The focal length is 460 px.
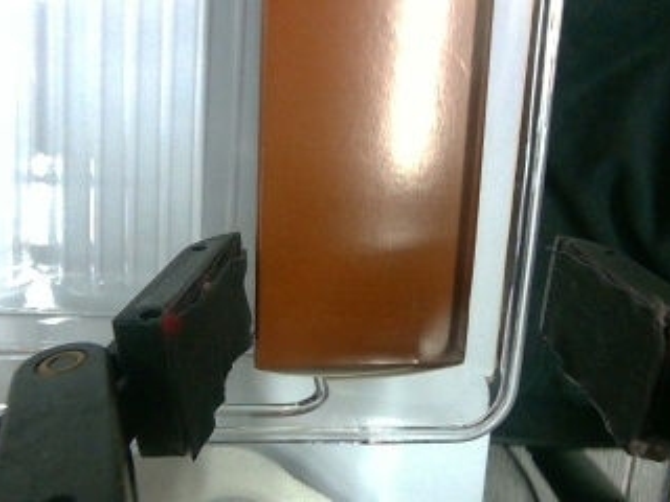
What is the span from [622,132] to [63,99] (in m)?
0.267

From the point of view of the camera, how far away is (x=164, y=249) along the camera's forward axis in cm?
15.3

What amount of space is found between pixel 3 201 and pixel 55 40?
53 millimetres

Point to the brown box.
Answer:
[365,189]

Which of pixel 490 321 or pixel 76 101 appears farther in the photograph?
pixel 490 321

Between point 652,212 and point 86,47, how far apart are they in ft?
0.898

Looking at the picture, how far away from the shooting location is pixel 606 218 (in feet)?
0.825

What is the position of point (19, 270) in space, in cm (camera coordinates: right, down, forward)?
(-10.0, 0.6, 14.8)

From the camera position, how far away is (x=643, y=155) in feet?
0.794

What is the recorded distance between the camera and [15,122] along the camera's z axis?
144 millimetres

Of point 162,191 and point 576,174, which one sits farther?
point 576,174

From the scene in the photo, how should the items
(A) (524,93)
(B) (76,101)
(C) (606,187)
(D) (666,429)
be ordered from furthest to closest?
(C) (606,187) → (A) (524,93) → (B) (76,101) → (D) (666,429)

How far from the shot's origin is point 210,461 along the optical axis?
0.165 meters

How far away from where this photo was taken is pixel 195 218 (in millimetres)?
153

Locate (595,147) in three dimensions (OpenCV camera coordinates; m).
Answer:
(0.148, -0.059, 0.251)

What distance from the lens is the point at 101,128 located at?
0.147 meters

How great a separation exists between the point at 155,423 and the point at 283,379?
93 millimetres

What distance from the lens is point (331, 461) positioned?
0.585 ft
